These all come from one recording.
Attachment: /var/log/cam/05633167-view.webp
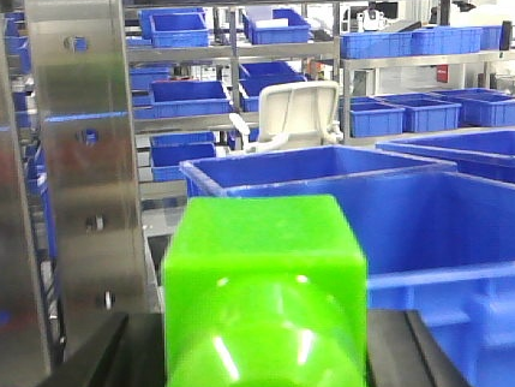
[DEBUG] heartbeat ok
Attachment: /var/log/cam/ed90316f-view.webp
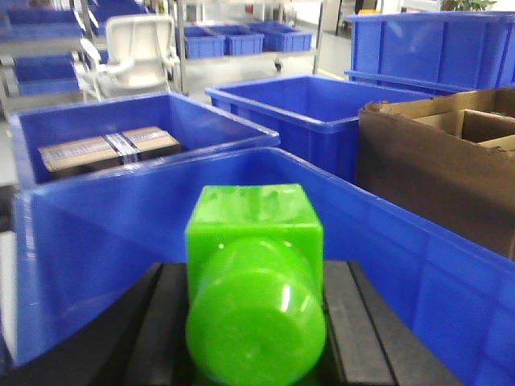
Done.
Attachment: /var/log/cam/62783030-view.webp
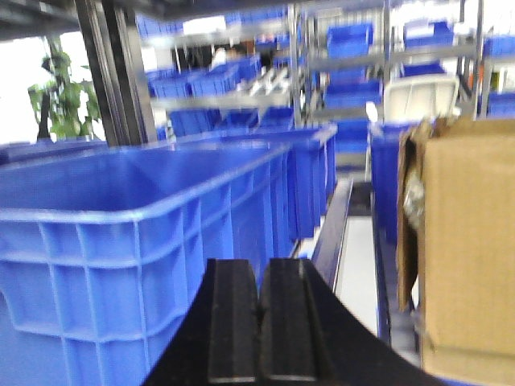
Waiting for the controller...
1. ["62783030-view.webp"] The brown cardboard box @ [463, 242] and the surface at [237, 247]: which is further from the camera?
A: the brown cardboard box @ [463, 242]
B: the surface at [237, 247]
B
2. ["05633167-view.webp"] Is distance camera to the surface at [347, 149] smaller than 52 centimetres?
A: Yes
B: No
B
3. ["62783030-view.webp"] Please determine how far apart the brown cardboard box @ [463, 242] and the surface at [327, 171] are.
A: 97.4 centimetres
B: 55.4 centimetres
B
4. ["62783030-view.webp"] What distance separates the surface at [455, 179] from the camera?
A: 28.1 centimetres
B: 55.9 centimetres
A
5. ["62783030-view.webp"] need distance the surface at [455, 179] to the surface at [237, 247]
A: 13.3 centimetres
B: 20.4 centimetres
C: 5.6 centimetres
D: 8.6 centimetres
B
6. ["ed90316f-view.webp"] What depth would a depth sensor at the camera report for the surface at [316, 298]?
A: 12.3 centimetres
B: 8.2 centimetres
B
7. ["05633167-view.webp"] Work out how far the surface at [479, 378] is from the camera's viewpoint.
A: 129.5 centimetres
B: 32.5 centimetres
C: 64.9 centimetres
B
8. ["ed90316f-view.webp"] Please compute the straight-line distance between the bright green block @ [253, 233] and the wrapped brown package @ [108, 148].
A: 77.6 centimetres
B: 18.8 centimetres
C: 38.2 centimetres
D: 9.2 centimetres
A
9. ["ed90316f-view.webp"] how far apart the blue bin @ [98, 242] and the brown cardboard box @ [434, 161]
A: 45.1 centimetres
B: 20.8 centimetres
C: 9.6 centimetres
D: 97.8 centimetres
A
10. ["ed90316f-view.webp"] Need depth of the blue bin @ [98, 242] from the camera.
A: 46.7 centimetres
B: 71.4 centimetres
A
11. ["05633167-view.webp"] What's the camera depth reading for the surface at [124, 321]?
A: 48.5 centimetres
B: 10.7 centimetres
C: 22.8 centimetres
B
